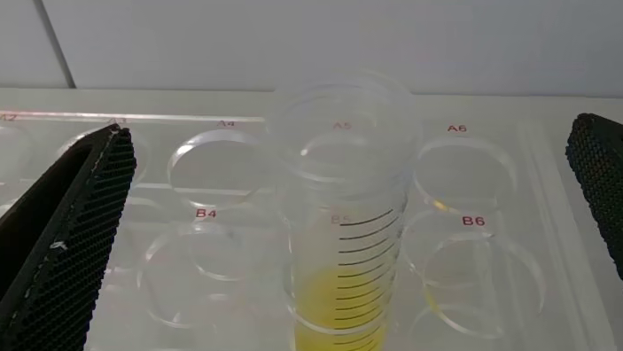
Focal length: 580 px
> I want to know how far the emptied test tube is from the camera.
not visible
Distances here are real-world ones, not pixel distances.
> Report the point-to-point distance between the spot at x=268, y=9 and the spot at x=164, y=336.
about 0.154 meters
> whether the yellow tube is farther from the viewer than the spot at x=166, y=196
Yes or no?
no
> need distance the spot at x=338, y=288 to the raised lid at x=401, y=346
not in the image
